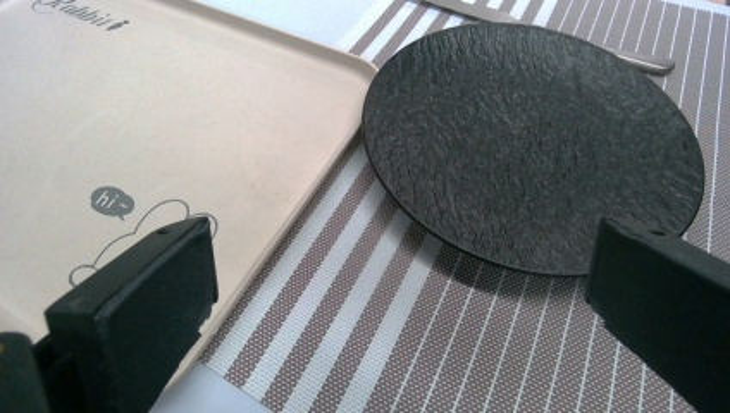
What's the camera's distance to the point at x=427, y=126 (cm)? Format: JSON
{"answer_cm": 25.1}
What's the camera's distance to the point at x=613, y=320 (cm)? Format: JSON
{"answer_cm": 8.3}
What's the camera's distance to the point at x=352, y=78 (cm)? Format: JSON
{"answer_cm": 29.4}
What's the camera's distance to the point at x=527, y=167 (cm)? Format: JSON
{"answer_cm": 23.7}
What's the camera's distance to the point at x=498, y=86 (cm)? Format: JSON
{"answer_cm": 27.3}
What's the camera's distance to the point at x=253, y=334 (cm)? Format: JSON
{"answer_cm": 19.6}
